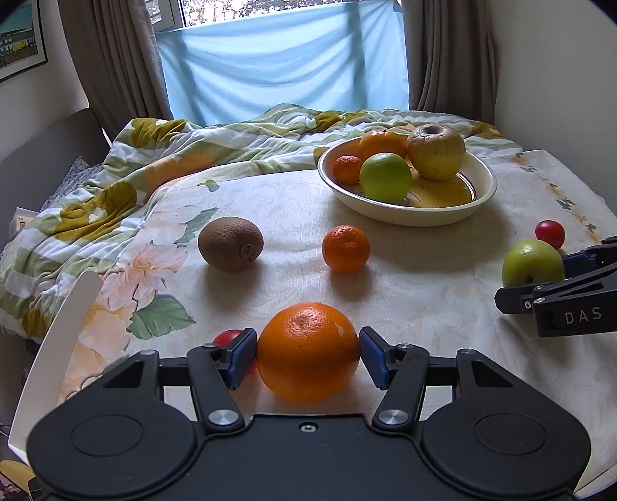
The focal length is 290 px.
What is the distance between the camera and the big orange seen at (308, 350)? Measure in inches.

approximately 5.0 in

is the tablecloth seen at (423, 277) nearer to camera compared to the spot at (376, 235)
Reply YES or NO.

YES

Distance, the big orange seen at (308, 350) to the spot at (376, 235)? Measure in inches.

approximately 6.2 in

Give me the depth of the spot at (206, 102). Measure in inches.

approximately 52.3 in

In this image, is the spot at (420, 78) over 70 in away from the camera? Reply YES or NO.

NO

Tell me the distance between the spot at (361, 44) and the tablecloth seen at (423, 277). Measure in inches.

approximately 58.3 in

